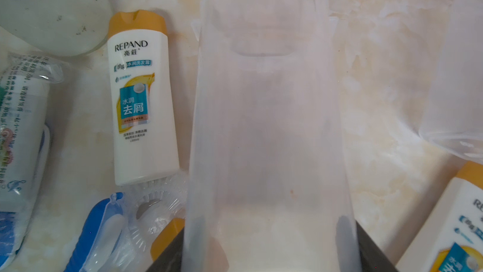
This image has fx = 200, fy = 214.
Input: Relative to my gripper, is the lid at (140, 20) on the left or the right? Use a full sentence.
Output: Aligning the TCP with the lid at (140, 20) requires a shift to the left.
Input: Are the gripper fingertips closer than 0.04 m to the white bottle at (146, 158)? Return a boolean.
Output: false
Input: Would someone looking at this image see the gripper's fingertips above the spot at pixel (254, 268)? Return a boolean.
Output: True.
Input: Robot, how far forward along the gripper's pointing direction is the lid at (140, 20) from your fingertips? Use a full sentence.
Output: The gripper's remaining advance to be level with the lid at (140, 20) is 0.099 m.
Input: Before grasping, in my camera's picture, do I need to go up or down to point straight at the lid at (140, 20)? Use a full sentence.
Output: The gripper, to aim squarely at the lid at (140, 20), must move in the image up.
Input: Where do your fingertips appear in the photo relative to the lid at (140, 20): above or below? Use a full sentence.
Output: The fingertips appear below the lid at (140, 20) in the photo.
